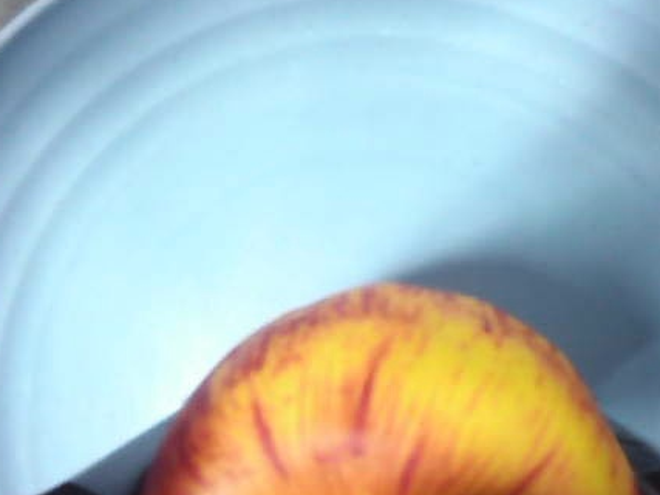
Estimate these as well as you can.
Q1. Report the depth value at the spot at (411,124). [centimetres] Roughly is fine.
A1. Roughly 14 cm.

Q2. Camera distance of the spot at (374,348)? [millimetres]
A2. Roughly 78 mm.

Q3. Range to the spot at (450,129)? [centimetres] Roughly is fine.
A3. Roughly 13 cm.

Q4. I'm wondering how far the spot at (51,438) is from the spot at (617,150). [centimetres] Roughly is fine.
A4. Roughly 13 cm.

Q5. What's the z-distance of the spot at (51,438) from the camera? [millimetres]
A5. Roughly 148 mm.

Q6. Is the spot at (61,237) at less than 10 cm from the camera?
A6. Nope.

